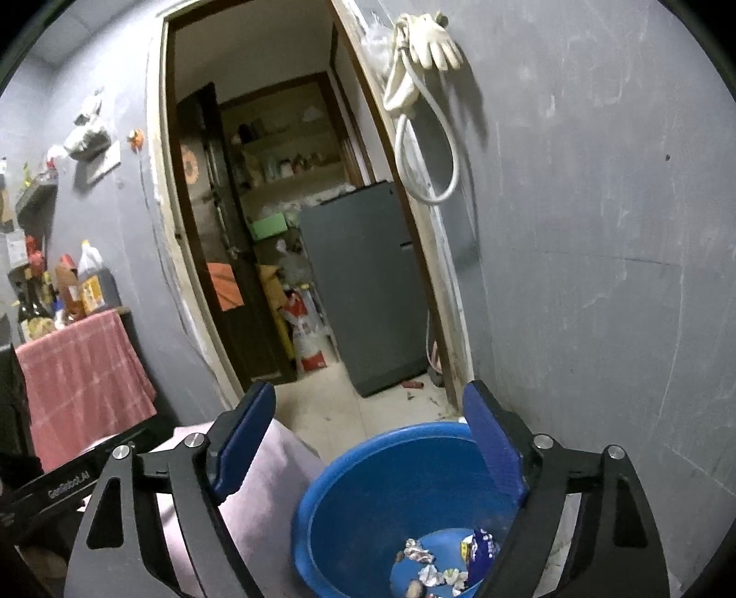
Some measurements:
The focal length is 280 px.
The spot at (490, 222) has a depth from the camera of 65.8 cm.
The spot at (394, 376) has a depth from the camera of 124.9 cm.
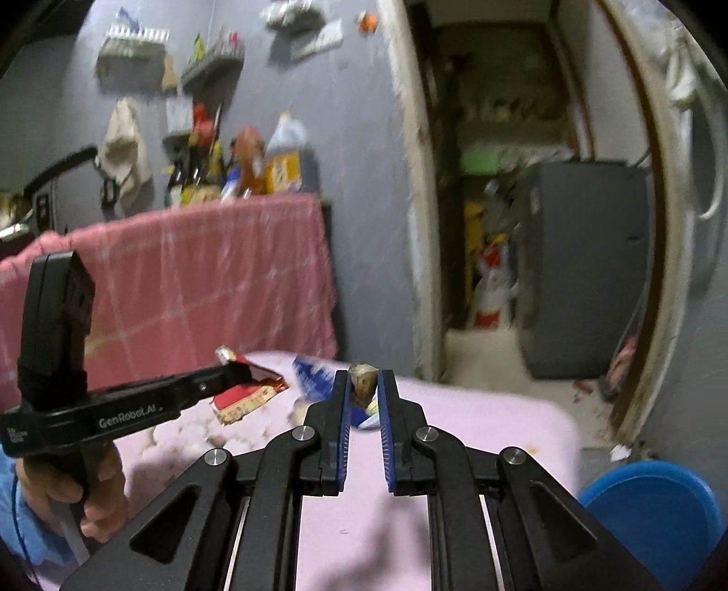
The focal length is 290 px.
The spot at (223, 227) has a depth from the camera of 41.7 cm.
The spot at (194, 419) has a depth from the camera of 25.7 cm.
